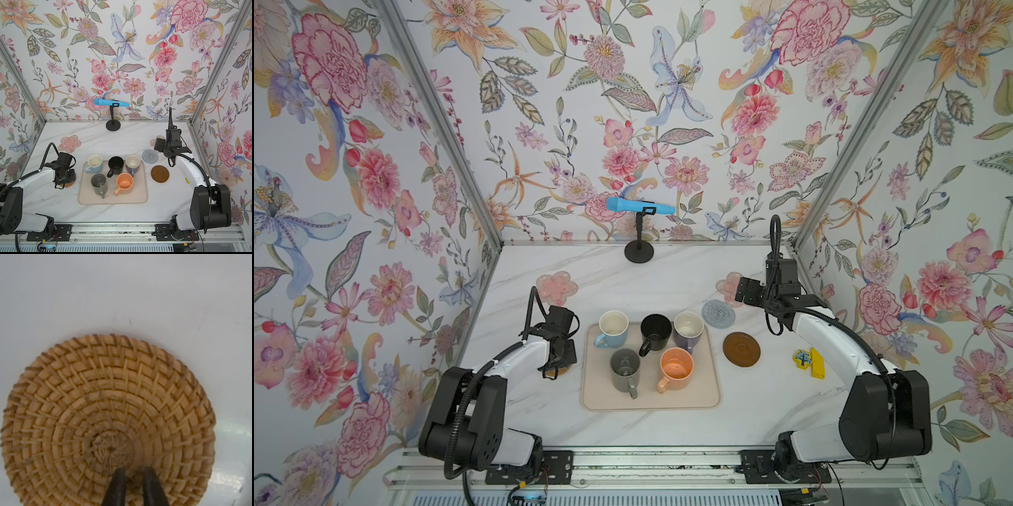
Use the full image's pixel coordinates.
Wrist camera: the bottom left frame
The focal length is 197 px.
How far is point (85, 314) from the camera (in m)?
0.09
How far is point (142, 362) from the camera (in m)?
0.09
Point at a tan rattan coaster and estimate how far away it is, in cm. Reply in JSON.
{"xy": [109, 410], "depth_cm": 9.5}
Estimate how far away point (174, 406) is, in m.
0.09
